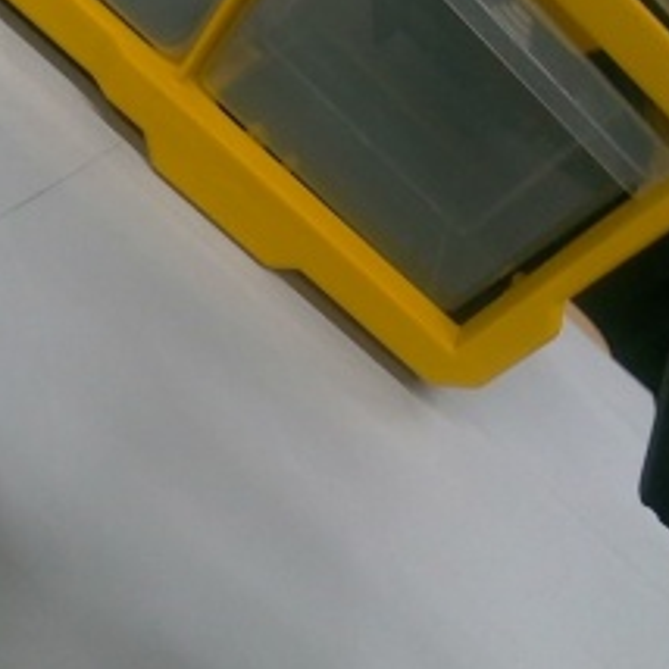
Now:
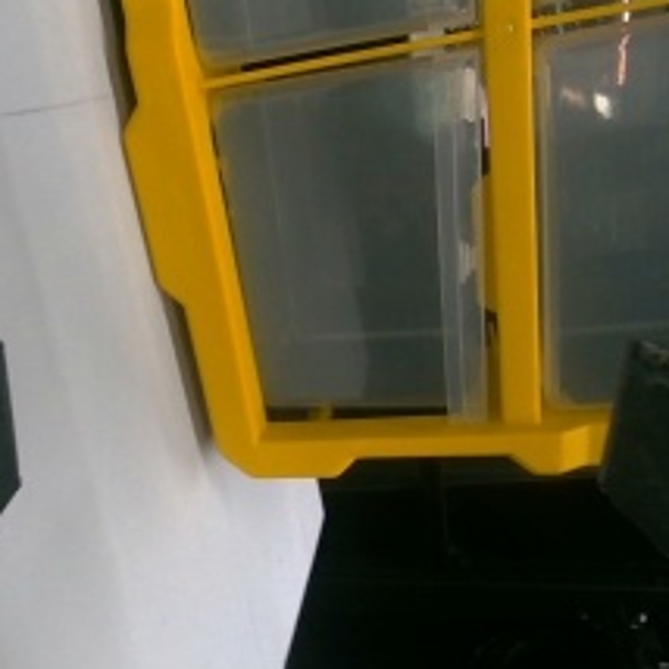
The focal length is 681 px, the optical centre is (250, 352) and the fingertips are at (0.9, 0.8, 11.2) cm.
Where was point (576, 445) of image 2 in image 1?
out of view
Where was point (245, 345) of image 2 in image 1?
[382, 269]
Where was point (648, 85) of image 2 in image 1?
out of view
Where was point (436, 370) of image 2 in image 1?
[594, 163]
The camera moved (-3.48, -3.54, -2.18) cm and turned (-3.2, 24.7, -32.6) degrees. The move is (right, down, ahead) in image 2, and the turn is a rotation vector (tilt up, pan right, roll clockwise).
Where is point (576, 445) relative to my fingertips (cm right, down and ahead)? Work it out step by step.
Match in image 1: out of view, so can't triangulate
Depth by eye ≈ 21.6 cm
Right of the camera = (x − centre x) × depth / focal length = (576 − 250) × 21.6 / 681 = 10.3 cm
Down from the camera = (y − centre y) × depth / focal length = (445 − 352) × 21.6 / 681 = 2.9 cm
Offset = (right, down, depth) − fingertips = (10.3, 2.9, 21.6) − (0.9, 0.8, 11.2) = (9.4, 2.1, 10.4) cm
Is that point where the fingertips would close? no
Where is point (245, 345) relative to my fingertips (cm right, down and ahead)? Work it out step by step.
Match in image 1: (382, 269)
Lens distortion: small
Corrected for the turn = (382, 269) rotated by (3.2, -24.7, 32.6) degrees = (135, 234)
Parallax in y = 234 − 345 = -111 px
Pixels from centre = 234 − 352 = -118 px
Depth = (focal length × move down − pixels from centre × move ahead) / parallax = (681 × (-3.54) − (-118) × (-2.18)) / (-111) = (-2410.74 − 257.24) / (-111) = -2667.98 / (-111) = 24.0 cm
Right of the camera = (x − centre x) × depth / focal length = (245 − 250) × 24.0 / 681 = -0.2 cm
Down from the camera = (y − centre y) × depth / focal length = (345 − 352) × 24.0 / 681 = -0.2 cm
Offset = (right, down, depth) − fingertips = (-0.2, -0.2, 24.0) − (0.9, 0.8, 11.2) = (-1.1, -1.0, 12.8) cm
Is that point where the fingertips would close? no
